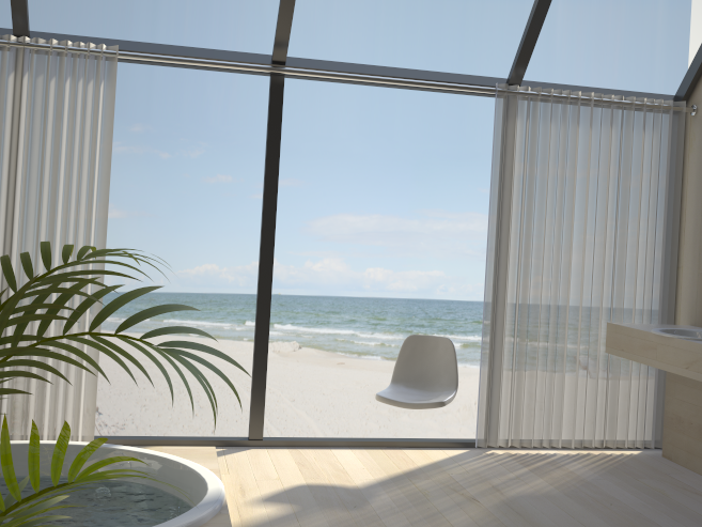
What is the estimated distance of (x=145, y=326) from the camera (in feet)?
49.8

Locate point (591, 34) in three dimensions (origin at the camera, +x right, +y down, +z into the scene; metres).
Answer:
(3.97, -3.78, 15.33)

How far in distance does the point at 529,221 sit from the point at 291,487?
2.05 metres

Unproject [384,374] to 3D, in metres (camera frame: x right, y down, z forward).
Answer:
(0.55, 1.83, 15.73)

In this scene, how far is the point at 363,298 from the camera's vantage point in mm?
15676

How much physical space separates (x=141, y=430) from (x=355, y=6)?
25.1 ft

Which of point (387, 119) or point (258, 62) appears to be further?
point (387, 119)

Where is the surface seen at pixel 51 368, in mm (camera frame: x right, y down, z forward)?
(-433, 151, 1399)

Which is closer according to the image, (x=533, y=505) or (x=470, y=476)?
(x=533, y=505)

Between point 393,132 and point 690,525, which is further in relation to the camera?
point 393,132

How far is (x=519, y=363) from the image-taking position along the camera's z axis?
544 centimetres

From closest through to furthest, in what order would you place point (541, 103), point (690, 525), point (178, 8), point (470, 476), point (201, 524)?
point (201, 524), point (690, 525), point (470, 476), point (541, 103), point (178, 8)

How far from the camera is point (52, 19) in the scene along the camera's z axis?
1438 centimetres

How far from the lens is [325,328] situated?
15661 millimetres

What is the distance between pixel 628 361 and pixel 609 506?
1.31m

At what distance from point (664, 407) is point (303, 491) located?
2.39m

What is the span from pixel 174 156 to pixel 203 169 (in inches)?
19.5

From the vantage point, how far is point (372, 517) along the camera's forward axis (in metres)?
4.07

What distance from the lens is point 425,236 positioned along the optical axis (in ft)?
51.3

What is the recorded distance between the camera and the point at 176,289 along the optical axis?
1527 cm

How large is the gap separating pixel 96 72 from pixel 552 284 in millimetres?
2787

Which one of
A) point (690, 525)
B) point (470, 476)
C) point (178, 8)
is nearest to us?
point (690, 525)

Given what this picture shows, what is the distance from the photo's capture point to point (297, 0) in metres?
15.4
